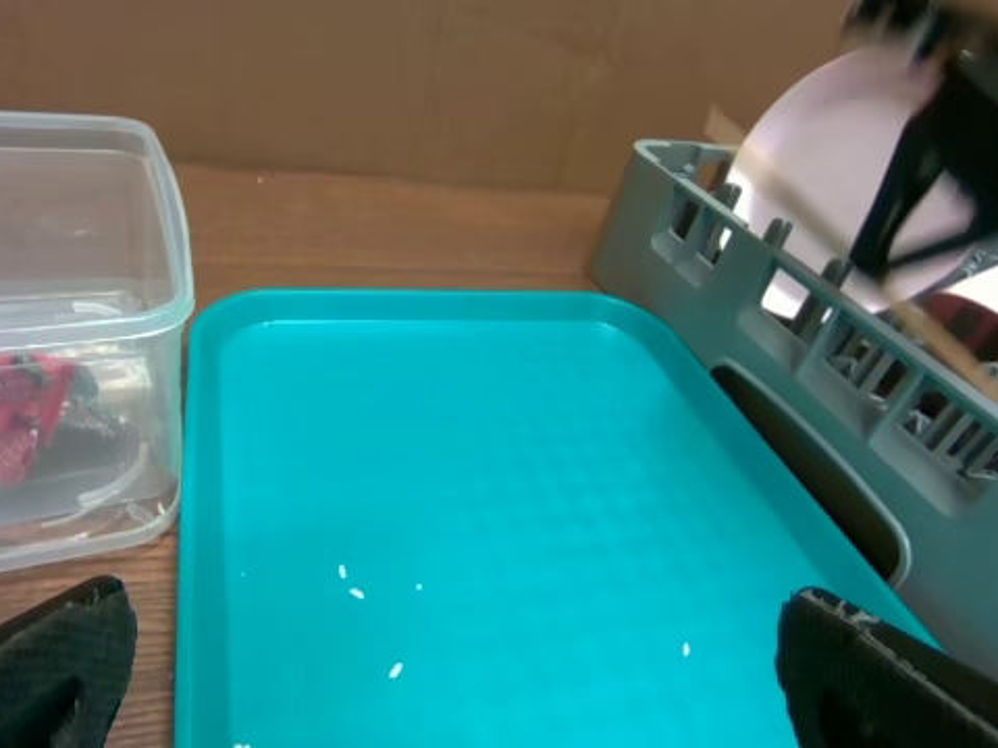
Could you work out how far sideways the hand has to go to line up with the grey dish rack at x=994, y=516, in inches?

8.8 in right, approximately.

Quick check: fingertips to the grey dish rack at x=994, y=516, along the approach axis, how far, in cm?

Still 15.4 cm.

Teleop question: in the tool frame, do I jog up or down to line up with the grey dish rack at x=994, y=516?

It's down in the gripper's frame.

